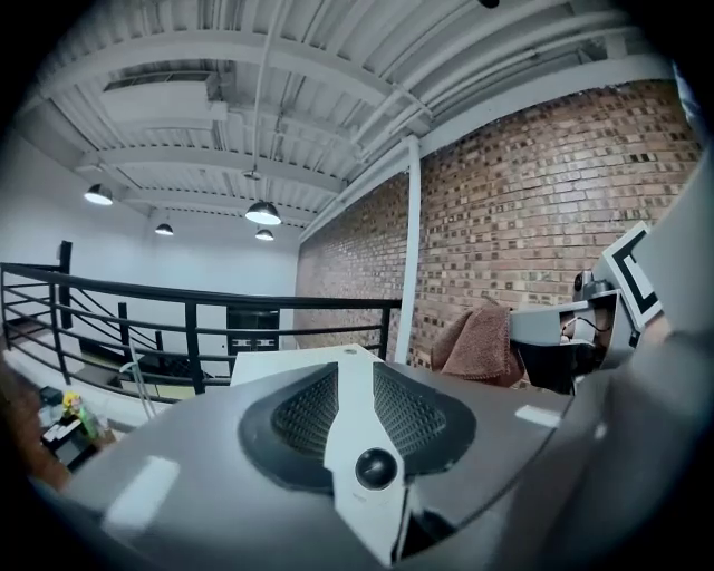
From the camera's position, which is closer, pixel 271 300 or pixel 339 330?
pixel 271 300

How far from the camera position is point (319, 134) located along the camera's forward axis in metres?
1.762

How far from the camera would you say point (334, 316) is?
110.41 inches

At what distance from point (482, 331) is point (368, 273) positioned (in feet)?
6.283

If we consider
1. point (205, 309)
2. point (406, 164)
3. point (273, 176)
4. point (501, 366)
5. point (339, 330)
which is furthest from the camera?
point (205, 309)

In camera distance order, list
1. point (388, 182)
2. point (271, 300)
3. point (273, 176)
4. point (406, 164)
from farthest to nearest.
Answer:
1. point (273, 176)
2. point (388, 182)
3. point (406, 164)
4. point (271, 300)

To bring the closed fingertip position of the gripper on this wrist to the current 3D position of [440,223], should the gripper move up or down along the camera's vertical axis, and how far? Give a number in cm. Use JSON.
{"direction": "up", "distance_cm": 51.5}

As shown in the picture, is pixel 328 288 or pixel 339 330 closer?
pixel 339 330

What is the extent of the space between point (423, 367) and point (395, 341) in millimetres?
391

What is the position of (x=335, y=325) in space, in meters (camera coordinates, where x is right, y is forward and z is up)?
(-0.330, 2.749, -0.732)

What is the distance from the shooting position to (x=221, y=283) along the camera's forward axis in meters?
4.331

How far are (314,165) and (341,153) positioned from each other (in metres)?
0.607

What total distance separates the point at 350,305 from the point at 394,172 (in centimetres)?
159.0

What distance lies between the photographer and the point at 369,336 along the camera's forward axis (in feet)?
6.251

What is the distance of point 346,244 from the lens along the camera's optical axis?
265.4cm

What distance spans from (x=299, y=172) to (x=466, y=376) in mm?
3195

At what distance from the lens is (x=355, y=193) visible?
8.208 ft

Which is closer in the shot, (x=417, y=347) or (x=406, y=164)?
(x=417, y=347)

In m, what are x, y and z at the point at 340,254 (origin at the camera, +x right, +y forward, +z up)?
(-0.237, 2.779, 0.445)

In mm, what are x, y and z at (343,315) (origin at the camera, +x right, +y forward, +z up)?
(-182, 2522, -513)

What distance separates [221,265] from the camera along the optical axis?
4302mm

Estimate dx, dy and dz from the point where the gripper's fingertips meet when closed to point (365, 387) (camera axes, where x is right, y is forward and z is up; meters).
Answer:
(0.026, 0.391, -0.297)

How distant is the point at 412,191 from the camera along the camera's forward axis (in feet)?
4.166

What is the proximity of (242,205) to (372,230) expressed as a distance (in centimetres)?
356.8

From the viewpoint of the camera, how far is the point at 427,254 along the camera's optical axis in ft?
4.310

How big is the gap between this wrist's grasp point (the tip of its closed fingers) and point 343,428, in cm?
35.9

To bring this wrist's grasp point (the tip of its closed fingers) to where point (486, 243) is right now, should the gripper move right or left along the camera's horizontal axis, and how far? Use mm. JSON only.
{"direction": "right", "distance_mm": 834}
